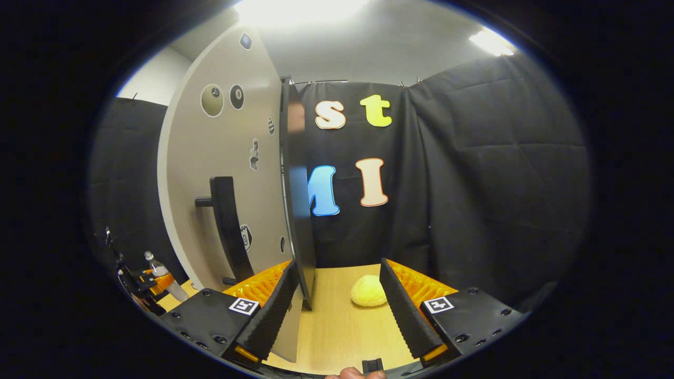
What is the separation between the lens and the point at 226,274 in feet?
0.440

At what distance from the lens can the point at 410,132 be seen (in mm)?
943

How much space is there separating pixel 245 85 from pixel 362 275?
0.968m

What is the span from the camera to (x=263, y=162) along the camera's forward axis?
282 millimetres

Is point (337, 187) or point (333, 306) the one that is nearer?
point (333, 306)

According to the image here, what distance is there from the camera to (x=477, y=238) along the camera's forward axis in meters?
0.563

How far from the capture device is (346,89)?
942 millimetres

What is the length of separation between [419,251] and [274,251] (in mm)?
908

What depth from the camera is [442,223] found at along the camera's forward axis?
0.775m

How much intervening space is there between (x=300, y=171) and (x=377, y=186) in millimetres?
529

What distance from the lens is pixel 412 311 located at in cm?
6.2

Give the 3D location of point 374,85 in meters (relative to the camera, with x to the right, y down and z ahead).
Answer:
(0.263, -0.892, 0.962)

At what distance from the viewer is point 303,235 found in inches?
21.18

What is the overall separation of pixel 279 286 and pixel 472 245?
0.870 meters

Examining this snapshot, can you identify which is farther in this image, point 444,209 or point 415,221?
point 415,221

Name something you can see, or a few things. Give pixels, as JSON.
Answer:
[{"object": "cabinet door", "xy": [226, 173]}]

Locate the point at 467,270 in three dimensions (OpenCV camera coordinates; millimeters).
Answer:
(650, 437, 570)

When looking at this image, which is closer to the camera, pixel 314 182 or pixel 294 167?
pixel 294 167
